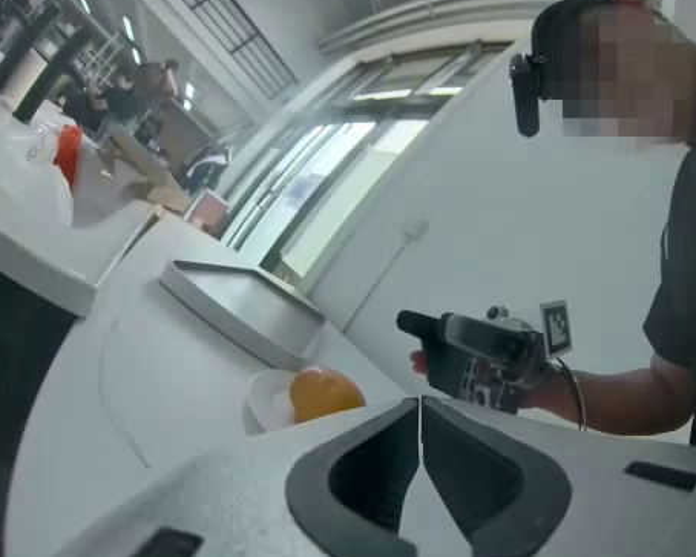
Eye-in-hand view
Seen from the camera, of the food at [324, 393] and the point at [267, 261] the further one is the point at [267, 261].
